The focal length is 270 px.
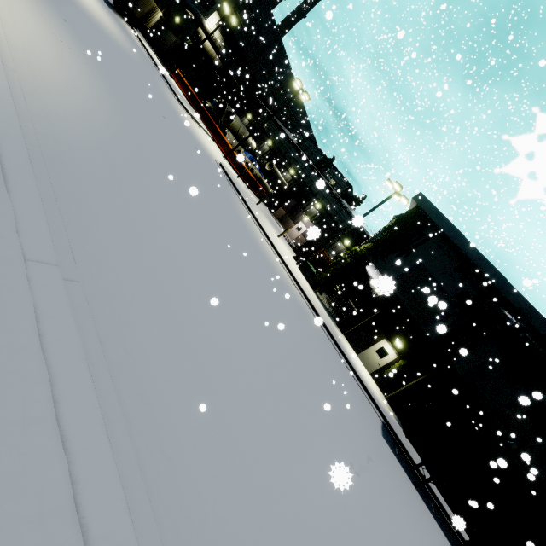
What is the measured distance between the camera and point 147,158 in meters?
8.84

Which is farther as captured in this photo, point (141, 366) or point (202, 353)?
point (202, 353)

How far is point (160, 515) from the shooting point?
271cm

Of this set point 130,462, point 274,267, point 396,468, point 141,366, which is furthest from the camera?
point 274,267

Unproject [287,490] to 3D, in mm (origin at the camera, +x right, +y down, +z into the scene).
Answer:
(251, 3671, 4598)

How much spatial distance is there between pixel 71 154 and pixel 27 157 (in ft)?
5.73

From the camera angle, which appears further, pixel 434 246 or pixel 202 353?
pixel 434 246

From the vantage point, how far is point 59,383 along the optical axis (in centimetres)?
239

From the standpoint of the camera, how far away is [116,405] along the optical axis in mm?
2936

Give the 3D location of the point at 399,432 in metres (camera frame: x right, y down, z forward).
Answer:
(7.24, 9.14, 15.60)

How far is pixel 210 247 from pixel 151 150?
4.36 meters

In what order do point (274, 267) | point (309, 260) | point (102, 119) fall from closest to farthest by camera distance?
point (102, 119), point (274, 267), point (309, 260)

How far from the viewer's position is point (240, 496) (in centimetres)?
368

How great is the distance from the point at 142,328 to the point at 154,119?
12694mm

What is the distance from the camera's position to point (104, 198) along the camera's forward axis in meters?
5.32

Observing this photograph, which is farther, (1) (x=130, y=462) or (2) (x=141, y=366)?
(2) (x=141, y=366)

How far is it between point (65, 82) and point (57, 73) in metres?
0.23

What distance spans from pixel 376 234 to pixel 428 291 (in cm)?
1501

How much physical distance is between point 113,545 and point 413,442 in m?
14.4

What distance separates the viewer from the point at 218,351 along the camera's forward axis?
17.8 feet

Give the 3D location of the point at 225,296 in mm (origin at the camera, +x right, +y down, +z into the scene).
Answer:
(-1279, 634, 7375)

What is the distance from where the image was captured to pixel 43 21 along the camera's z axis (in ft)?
27.9

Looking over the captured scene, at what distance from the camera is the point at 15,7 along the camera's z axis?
737 cm
